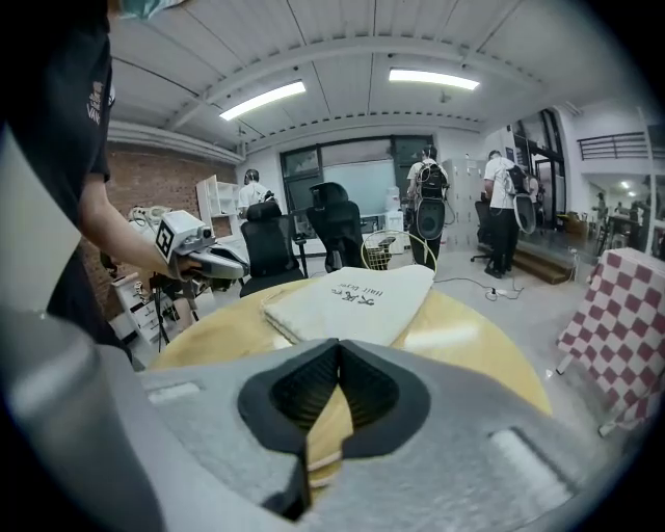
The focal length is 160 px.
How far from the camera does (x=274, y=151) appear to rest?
3062mm

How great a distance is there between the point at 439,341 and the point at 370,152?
3967 mm

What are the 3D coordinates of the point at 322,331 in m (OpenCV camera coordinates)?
(-0.021, 0.107, 0.226)

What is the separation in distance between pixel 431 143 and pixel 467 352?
444.4cm

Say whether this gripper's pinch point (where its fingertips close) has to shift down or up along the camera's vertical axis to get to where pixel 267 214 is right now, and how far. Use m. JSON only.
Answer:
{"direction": "up", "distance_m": 0.532}

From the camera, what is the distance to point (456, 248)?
2.742 meters

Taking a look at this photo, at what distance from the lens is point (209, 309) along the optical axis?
1.767 m

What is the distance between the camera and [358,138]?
3045 mm

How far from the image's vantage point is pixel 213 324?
28.8 centimetres

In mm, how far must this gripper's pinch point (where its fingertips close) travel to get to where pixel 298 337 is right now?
144

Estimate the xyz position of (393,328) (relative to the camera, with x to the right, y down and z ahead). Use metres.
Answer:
(0.084, 0.100, 0.215)

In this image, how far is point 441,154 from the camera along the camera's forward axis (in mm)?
2646

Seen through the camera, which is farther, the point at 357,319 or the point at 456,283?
the point at 456,283

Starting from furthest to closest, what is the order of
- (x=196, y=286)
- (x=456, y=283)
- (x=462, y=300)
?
(x=456, y=283), (x=462, y=300), (x=196, y=286)

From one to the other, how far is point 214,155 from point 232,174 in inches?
31.56

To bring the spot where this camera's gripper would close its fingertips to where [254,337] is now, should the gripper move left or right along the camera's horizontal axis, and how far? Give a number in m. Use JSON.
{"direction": "left", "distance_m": 0.142}

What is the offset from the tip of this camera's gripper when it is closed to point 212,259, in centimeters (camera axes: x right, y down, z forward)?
(-20.1, -5.7, 11.8)

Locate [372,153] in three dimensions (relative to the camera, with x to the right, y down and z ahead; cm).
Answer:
(82.1, -245.6, 311.9)

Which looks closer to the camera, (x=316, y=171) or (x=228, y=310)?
(x=228, y=310)

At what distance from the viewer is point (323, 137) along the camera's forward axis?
9.685 ft

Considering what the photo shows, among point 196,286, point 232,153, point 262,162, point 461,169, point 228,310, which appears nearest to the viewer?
point 196,286

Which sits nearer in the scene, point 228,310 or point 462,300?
point 228,310

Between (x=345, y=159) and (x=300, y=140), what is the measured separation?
109.5 cm

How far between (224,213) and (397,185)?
3767 millimetres

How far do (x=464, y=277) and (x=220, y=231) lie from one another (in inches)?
171.53

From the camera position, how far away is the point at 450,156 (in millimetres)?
2618

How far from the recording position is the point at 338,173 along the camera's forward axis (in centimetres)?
335.5
